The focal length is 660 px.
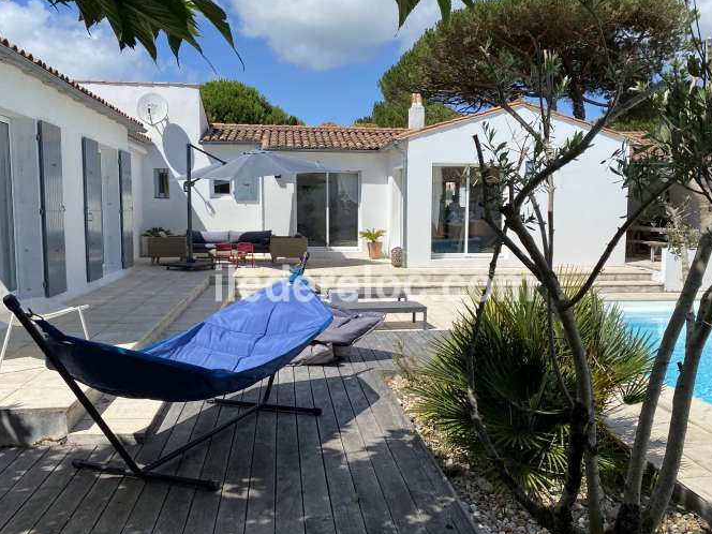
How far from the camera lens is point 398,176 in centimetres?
1584

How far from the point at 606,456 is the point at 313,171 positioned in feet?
33.6

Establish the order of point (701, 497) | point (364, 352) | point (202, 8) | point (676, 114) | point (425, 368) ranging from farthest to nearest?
1. point (364, 352)
2. point (425, 368)
3. point (701, 497)
4. point (676, 114)
5. point (202, 8)

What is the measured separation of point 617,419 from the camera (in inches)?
186

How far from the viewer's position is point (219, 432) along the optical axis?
14.4ft

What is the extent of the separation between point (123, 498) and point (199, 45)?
283 cm

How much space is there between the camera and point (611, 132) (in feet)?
47.0

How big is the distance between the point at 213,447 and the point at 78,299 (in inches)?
228

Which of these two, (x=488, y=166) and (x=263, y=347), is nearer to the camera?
(x=488, y=166)

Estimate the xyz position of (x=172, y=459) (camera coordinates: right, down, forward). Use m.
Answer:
(-1.08, 1.13, 3.86)

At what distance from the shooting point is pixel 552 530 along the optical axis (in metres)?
2.50

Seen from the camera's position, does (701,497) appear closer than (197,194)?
Yes

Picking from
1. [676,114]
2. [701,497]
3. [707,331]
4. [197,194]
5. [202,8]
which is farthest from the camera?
[197,194]

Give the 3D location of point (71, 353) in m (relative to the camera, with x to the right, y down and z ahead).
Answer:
(-1.47, 0.45, 3.42)

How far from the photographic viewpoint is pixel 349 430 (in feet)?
14.8

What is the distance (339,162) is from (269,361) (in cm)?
1311

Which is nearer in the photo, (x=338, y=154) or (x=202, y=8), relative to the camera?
(x=202, y=8)

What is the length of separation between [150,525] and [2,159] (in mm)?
6465

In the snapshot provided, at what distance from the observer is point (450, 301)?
11.5m

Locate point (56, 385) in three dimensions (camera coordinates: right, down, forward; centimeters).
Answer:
(-217, 86, 480)

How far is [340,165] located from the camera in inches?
660

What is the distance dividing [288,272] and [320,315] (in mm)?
7939

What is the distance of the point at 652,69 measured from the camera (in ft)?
6.75
